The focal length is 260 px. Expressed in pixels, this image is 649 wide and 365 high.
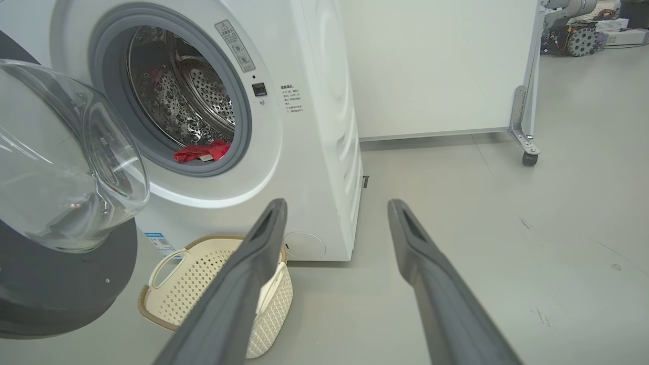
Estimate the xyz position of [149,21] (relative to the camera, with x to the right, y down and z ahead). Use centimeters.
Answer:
(-27.5, -25.2, 41.7)

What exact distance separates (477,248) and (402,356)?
34.4 centimetres

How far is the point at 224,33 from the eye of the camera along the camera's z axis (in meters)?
0.416

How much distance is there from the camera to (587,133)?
3.246ft

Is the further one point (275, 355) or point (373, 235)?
point (373, 235)

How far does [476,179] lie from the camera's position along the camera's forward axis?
2.877 feet

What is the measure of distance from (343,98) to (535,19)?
651mm

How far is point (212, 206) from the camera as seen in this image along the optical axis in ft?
1.994

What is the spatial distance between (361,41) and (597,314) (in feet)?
3.120

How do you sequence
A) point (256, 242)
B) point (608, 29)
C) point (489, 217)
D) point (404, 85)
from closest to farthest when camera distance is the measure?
point (256, 242), point (489, 217), point (404, 85), point (608, 29)

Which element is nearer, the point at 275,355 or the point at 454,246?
the point at 275,355

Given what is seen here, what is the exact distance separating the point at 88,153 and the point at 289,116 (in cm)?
30.1

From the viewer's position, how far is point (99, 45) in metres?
0.465

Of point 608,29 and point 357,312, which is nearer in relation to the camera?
point 357,312

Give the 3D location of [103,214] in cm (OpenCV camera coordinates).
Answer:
(-31.8, 4.6, 36.6)

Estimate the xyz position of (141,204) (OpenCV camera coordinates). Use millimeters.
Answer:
(-298, 35, 418)

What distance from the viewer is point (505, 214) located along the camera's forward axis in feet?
2.361

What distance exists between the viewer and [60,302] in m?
0.282

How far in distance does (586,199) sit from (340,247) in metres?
0.723

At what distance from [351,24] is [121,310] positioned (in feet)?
3.621

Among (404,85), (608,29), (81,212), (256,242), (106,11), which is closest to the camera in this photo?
(256,242)

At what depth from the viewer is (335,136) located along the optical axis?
0.545 metres

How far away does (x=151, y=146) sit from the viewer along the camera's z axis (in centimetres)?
57.8
